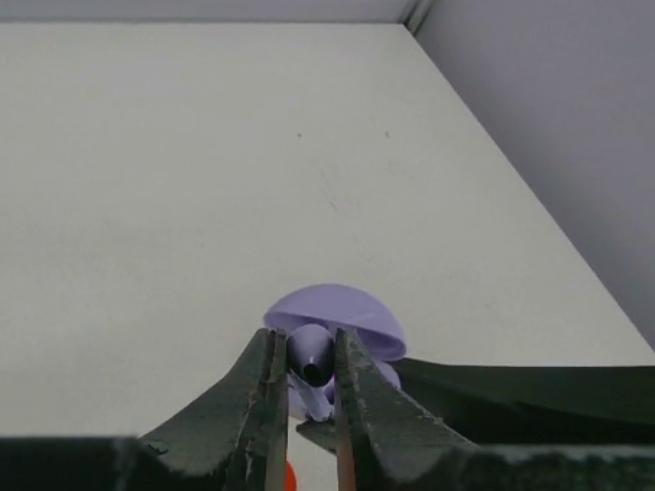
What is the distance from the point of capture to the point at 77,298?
1.387 feet

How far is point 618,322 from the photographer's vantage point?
0.645m

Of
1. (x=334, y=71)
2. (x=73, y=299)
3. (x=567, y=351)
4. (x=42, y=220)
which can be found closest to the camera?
(x=73, y=299)

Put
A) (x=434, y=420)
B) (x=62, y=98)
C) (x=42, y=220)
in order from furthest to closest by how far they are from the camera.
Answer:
(x=62, y=98) → (x=42, y=220) → (x=434, y=420)

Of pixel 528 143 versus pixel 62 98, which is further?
pixel 528 143

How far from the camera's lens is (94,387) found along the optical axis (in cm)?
38.9

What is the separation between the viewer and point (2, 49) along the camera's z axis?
1.759 feet

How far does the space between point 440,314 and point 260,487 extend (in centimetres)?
49.2

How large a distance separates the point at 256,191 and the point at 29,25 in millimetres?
287

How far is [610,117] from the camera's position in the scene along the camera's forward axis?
0.680 m

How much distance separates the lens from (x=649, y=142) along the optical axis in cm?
64.9

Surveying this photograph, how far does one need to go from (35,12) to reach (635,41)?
2.118 feet

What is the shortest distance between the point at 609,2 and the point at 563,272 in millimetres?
309

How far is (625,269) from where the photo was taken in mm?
689

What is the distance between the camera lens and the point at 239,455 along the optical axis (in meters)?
0.069

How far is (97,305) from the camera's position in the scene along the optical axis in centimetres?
42.6

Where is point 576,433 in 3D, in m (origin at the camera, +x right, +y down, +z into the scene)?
(0.086, 0.066, 0.195)

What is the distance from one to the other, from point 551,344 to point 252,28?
1.659ft

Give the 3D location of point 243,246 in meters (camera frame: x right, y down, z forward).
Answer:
(-0.076, 0.001, 0.510)

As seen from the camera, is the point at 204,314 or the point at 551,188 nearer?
the point at 204,314

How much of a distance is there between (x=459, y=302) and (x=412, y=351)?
88 millimetres

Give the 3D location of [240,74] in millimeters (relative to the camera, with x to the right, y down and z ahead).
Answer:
(-98, -193, 647)

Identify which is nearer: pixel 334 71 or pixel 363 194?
pixel 363 194
